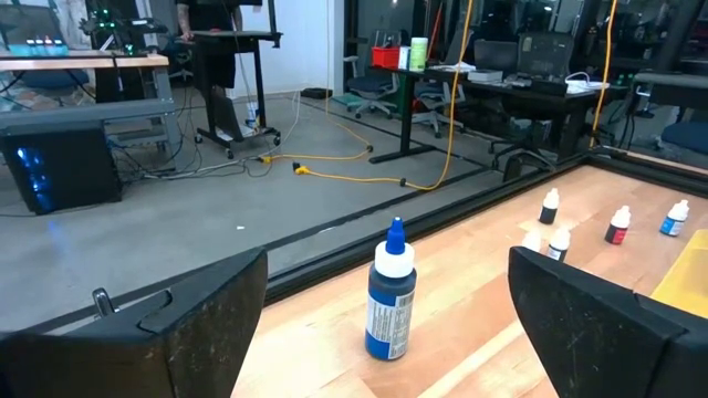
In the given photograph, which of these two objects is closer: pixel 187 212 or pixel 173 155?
pixel 187 212

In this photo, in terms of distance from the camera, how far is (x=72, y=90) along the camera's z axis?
7.836 ft

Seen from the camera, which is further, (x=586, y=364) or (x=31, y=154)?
(x=31, y=154)

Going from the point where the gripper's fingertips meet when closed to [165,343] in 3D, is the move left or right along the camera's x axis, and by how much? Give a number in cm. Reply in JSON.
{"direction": "left", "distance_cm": 4.2}

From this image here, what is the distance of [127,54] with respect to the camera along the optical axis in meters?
1.786

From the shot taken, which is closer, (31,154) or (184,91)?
(31,154)

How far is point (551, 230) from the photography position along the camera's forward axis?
470 millimetres

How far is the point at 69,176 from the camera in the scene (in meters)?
2.063

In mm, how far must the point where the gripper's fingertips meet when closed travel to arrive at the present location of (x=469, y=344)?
229

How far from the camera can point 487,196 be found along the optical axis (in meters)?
0.535

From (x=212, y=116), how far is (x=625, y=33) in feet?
11.923

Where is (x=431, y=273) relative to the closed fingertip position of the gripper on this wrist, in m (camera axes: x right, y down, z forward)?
(0.069, 0.056, 0.271)

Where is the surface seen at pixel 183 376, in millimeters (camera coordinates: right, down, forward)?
(-32, 32, 65)

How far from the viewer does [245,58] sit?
129.65 inches

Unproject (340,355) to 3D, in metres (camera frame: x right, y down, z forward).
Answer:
(-0.014, 0.121, 0.284)

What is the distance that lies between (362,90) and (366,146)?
68.3 cm

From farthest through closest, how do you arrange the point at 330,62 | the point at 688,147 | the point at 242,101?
the point at 330,62 → the point at 242,101 → the point at 688,147

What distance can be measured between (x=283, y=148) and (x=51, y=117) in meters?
1.582

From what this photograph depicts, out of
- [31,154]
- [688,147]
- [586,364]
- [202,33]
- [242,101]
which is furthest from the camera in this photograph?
[242,101]

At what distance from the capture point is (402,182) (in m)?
2.567

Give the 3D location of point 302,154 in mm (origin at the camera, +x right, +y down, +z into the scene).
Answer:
(-462, -412, 3036)

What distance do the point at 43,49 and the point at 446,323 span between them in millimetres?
2514

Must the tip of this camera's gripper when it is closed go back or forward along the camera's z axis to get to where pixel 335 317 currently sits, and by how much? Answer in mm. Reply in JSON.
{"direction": "forward", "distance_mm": 210}

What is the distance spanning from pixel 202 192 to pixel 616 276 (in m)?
2.356

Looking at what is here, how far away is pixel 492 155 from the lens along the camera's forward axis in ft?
10.531

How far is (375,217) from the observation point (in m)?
2.127

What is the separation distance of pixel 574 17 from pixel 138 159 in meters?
3.783
